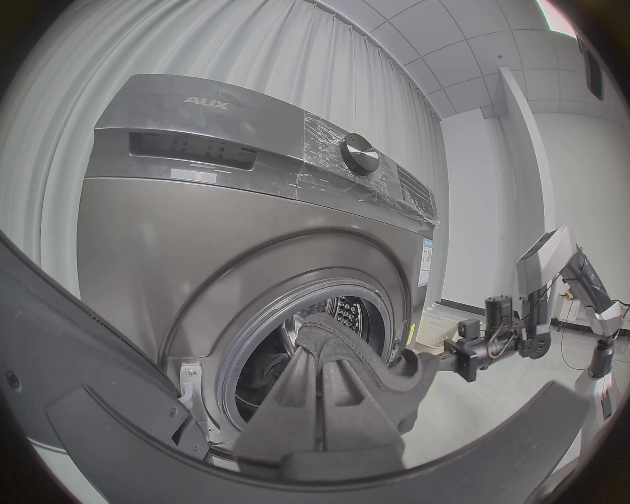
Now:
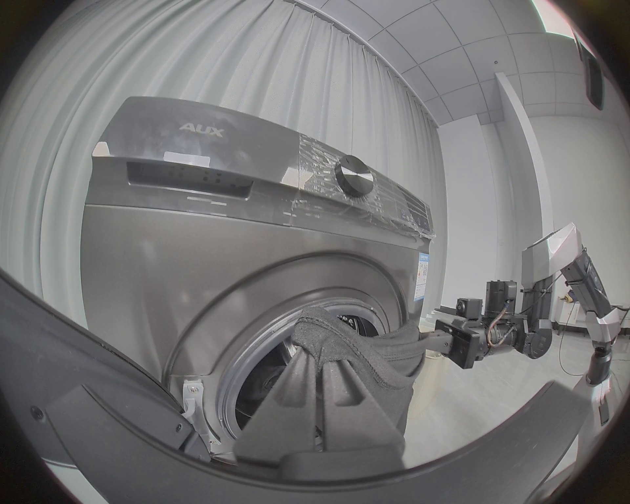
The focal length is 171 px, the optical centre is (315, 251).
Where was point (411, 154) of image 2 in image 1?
[414, 145]
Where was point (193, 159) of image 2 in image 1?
[197, 129]
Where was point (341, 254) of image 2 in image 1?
[346, 233]
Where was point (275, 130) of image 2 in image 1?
[279, 106]
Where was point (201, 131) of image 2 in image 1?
[205, 104]
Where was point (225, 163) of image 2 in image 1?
[229, 133]
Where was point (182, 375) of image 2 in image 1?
[180, 357]
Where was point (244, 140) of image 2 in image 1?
[249, 114]
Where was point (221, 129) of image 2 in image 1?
[226, 103]
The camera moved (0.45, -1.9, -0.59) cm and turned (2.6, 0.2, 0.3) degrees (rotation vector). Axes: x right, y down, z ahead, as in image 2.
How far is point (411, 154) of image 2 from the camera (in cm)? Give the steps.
In image 1: (414, 145)
Lens distortion: too large to triangulate
Depth ≈ 147.1 cm
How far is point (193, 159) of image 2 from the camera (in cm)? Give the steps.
In image 1: (197, 129)
Lens distortion: too large to triangulate
Depth ≈ 12.1 cm
